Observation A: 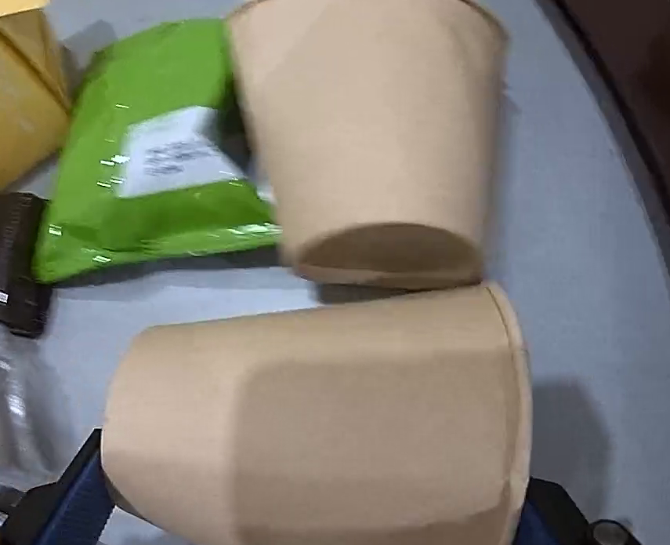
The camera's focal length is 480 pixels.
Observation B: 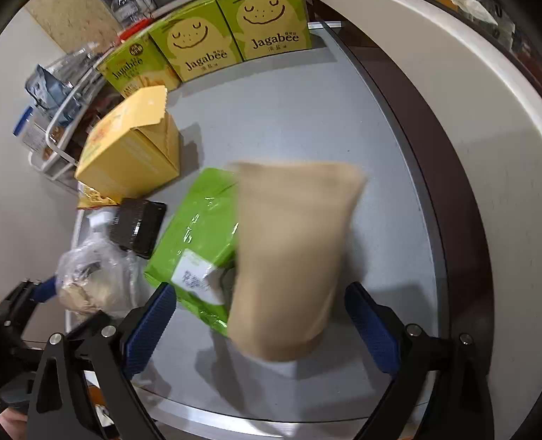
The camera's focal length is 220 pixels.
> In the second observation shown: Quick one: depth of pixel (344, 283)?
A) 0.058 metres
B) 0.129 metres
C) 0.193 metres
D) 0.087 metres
B
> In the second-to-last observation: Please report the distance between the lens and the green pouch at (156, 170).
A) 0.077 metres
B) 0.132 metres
B
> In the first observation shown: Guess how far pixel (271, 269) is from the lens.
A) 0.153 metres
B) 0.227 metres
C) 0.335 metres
A
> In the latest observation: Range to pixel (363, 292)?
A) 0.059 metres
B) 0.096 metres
B
